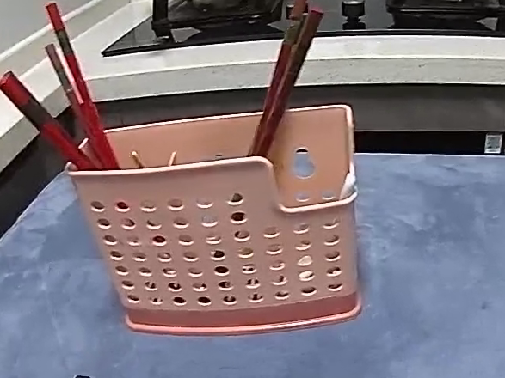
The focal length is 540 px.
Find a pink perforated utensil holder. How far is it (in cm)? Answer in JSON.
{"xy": [218, 240], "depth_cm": 34.2}
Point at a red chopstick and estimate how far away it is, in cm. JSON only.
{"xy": [9, 84], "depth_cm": 25.2}
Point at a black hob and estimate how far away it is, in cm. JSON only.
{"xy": [400, 7], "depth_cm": 87.0}
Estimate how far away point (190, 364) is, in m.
0.370
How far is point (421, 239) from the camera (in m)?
0.462
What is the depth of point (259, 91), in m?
0.746
